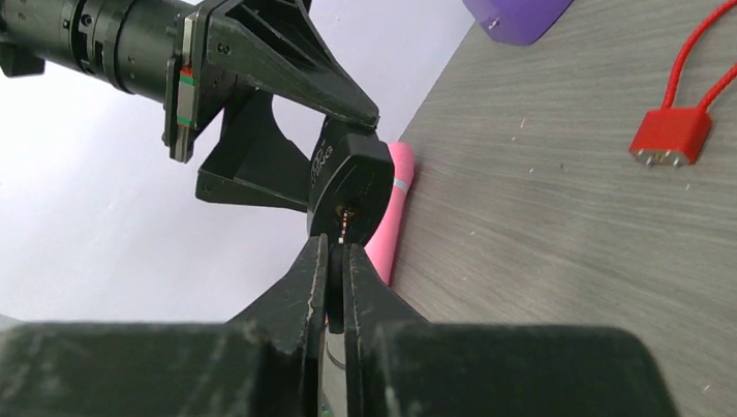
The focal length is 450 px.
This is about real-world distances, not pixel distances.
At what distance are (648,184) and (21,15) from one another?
370 millimetres

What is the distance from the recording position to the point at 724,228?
0.241m

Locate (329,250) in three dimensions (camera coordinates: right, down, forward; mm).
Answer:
(-12, 13, 136)

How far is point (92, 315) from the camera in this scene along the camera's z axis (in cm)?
62.8

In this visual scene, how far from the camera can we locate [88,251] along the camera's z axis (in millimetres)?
610

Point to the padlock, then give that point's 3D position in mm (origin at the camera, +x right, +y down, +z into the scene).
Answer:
(350, 182), at (-7, -11, 184)

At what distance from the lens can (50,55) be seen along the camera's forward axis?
0.738 ft

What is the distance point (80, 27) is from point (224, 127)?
0.085 meters

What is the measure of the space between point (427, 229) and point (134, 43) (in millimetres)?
331

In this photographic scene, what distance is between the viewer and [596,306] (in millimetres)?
275

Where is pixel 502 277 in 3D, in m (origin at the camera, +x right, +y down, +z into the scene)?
(0.103, 0.053, 0.351)

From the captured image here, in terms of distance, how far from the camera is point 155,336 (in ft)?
0.109

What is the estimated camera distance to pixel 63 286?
0.607 metres

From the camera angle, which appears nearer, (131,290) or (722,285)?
(722,285)

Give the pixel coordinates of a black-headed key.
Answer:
(336,289)

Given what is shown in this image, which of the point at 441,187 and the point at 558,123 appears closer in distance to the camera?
the point at 558,123

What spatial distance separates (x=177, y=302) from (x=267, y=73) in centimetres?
57.6

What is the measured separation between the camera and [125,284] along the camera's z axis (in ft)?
2.085

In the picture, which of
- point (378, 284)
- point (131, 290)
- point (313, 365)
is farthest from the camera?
point (131, 290)
